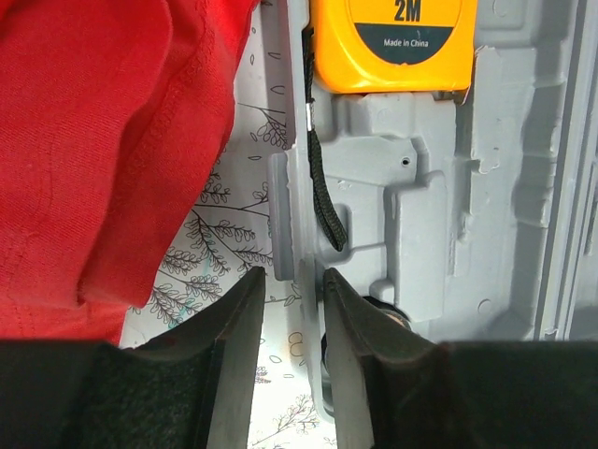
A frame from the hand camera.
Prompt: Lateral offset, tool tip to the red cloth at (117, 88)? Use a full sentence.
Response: The TCP must translate sideways to align with the red cloth at (117, 88), by 4.3 centimeters left.

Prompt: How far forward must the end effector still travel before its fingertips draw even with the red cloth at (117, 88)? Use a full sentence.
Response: The remaining forward travel before the fingers are even with the red cloth at (117, 88) is 0.5 centimeters.

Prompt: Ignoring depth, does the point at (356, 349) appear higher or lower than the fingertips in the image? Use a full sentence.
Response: In the image, the point at (356, 349) appears lower than the fingertips.

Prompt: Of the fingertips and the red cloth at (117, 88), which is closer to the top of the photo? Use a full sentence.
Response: The red cloth at (117, 88) is nearer the top of the photo than the fingertips.

